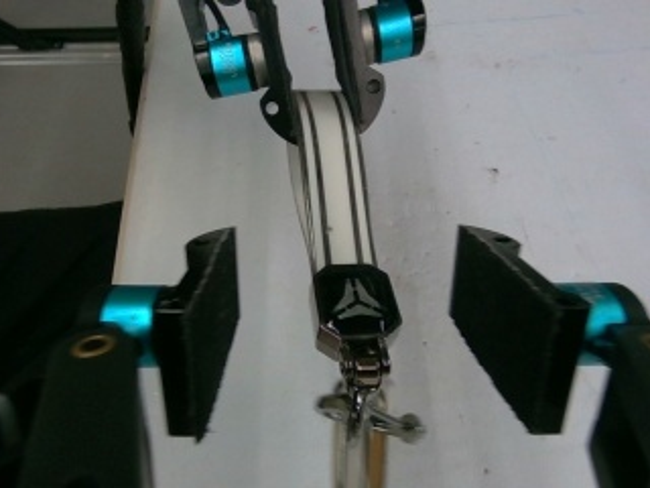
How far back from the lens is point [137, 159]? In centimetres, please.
It's about 32.1 cm away.
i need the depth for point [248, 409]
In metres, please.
It's about 0.233 m away.
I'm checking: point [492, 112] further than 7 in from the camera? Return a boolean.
true
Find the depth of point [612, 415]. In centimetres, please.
Estimated at 6.9 cm.
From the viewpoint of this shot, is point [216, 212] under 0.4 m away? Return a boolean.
true
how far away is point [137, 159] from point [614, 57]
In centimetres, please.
40.1 cm or so.
